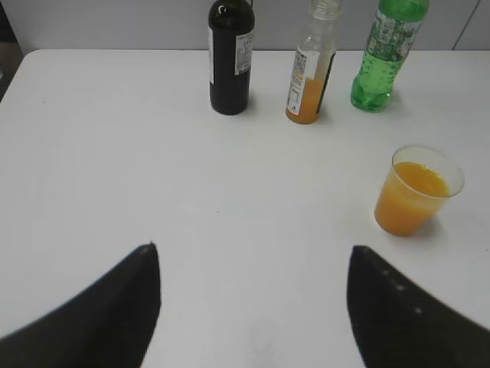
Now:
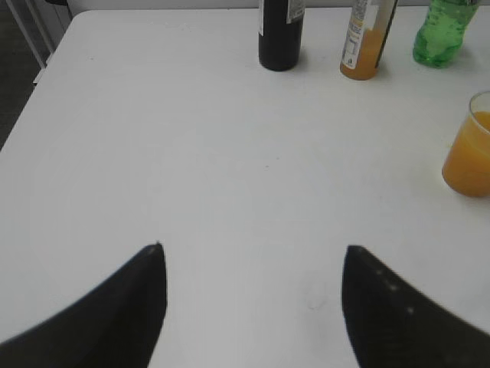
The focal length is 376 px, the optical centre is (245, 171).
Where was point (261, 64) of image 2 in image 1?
[213, 107]
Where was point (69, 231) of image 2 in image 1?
[22, 287]
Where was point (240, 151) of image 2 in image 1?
[193, 197]
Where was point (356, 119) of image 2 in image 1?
[300, 162]
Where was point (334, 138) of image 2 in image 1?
[280, 182]
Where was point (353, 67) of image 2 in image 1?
[296, 113]
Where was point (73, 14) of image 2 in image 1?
[24, 52]
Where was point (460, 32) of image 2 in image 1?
[390, 81]
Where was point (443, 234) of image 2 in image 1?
hidden
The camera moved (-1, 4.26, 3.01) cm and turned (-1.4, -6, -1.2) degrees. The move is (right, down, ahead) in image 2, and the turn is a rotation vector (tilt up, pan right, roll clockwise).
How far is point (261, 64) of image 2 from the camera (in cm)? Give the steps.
In image 1: (213, 107)
Lens distortion: small
Corrected for the turn = (213, 107) rotated by (1.4, 6, 1.2) degrees = (254, 97)
Shift in y = 97 − 64 = 33 px
Pixels from centre = 97 − 171 = -74 px
Depth = (focal length × move down − pixels from centre × move ahead) / shift = (376 × 4.26 − (-74) × 3.01) / 33 = (1601.76 − (-222.74)) / 33 = 1824.5 / 33 = 55.3 cm
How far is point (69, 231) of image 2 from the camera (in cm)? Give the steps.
In image 1: (22, 287)
Lens distortion: small
Corrected for the turn = (22, 287) rotated by (1.4, 6, 1.2) degrees = (71, 267)
Shift in y = 267 − 231 = 36 px
Pixels from centre = 267 − 171 = 96 px
Depth = (focal length × move down − pixels from centre × move ahead) / shift = (376 × 4.26 − 96 × 3.01) / 36 = (1601.76 − 288.96) / 36 = 1312.8 / 36 = 36.5 cm
